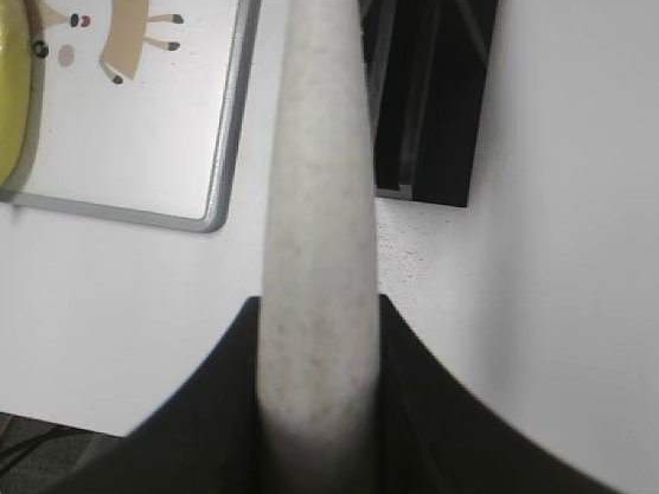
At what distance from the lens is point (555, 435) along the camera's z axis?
12.44 inches

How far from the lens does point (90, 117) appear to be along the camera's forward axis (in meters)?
0.342

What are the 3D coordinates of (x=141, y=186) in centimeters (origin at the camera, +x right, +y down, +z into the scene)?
(-11.0, -3.5, 33.9)

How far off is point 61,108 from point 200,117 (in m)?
0.087

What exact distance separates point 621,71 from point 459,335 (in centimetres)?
16.3

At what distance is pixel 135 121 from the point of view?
1.110 feet

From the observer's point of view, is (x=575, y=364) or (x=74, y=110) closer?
(x=575, y=364)

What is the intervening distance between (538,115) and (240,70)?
0.167 meters

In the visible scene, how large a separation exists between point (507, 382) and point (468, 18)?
7.40 inches

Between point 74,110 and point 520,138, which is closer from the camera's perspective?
point 520,138

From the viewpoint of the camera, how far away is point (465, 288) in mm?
320

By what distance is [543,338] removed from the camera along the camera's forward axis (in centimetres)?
31.5

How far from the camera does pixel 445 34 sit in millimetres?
270

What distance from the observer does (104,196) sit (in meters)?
0.343

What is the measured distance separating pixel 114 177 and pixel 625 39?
11.47 inches

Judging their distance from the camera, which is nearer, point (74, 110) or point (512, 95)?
point (512, 95)

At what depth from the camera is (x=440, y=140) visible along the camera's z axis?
0.315 metres

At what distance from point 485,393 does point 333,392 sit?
0.256 meters

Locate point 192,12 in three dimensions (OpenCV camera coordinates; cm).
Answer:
(-7.9, -13.6, 33.1)

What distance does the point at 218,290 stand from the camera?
1.116 feet

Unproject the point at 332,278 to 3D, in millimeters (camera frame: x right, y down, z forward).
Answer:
(0, 5, 85)
